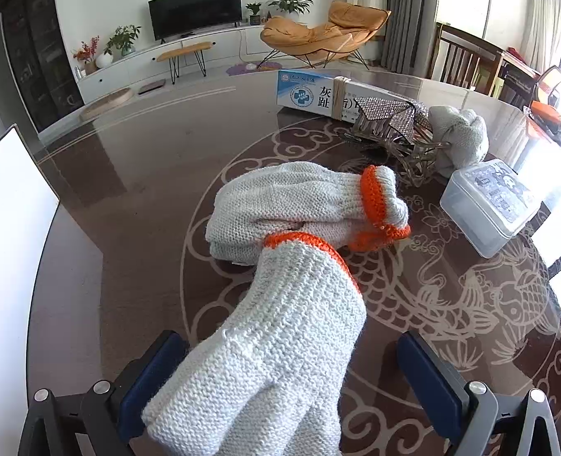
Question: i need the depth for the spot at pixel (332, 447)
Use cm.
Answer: 5cm

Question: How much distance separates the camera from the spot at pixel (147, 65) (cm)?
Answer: 186cm

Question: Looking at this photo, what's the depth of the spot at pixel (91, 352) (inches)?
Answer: 4in

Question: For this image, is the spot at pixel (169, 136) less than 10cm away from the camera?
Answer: No

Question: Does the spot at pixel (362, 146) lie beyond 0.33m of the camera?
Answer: No

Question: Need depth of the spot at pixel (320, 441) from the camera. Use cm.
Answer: 5cm

